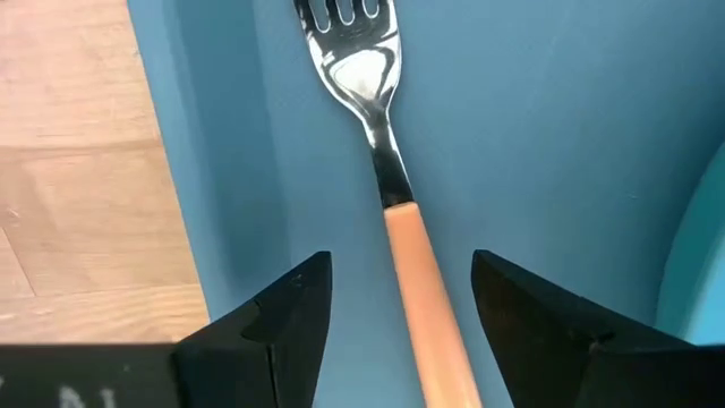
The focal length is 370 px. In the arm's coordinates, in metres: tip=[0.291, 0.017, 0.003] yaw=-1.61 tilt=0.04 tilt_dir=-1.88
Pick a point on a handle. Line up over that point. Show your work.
Handle: pixel (421, 296)
Spot straight below the gripper: (399, 271)
Gap right in the picture ~ 0.006 m
Gap up in the picture ~ -0.005 m
Picture right, in the arm's axes = (cos(yaw), sin(yaw)) = (cos(-1.61), sin(-1.61)) = (-0.039, -0.999)
Picture up, in the arm's axes = (-sin(yaw), cos(yaw)) = (0.999, -0.039)
Move = gap right * picture right + gap up * picture up = 0.006 * (-0.039, -0.999) + (-0.005) * (0.999, -0.039) = (-0.005, -0.006) m
Target = tip + move = (0.291, 0.017) + (-0.005, -0.006) = (0.286, 0.011) m
Length of the move = sqrt((-0.005)**2 + (-0.006)**2) = 0.008 m
Lined up before moving (within 0.02 m)? 0.008 < 0.02, so yes
